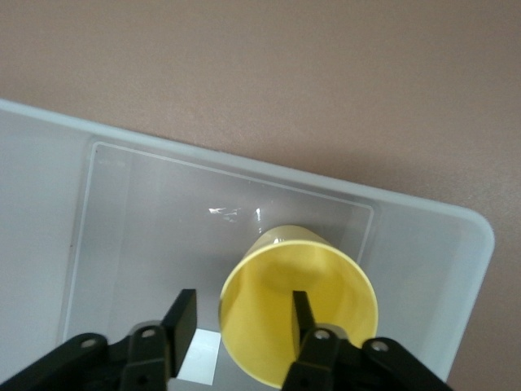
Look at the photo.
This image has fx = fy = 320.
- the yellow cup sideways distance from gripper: Right: 0.03 metres.
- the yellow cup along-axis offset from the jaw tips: 0.07 metres.
